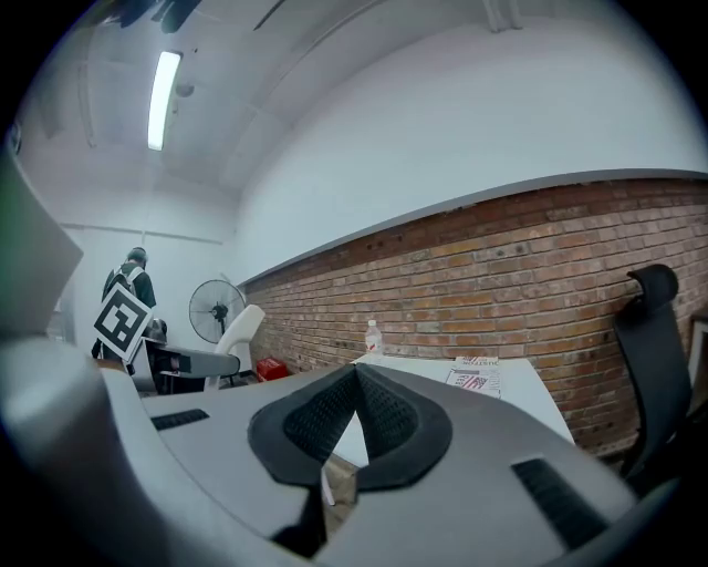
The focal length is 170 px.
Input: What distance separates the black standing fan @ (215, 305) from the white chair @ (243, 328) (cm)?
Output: Around 226.1 cm, point to point.
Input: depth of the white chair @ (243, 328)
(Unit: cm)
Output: Maybe 20.7 cm.
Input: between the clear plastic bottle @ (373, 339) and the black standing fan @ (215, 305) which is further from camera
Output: The black standing fan is deeper.
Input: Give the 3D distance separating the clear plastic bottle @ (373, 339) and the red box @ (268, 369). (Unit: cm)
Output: Roughly 114.8 cm in a straight line.
